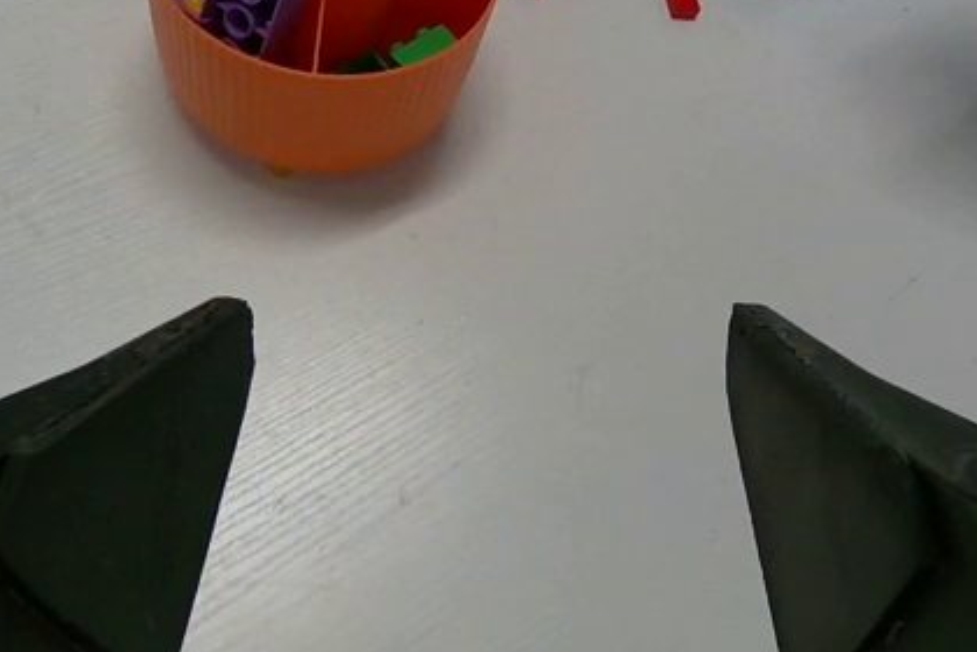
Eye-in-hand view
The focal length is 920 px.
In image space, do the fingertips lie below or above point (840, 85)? below
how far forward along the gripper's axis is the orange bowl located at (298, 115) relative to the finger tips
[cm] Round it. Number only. 18
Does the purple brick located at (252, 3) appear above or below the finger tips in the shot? above
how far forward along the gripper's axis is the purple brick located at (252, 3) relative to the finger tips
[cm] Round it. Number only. 21
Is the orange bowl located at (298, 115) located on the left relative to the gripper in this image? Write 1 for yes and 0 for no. 1
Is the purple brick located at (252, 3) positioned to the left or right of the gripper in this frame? left
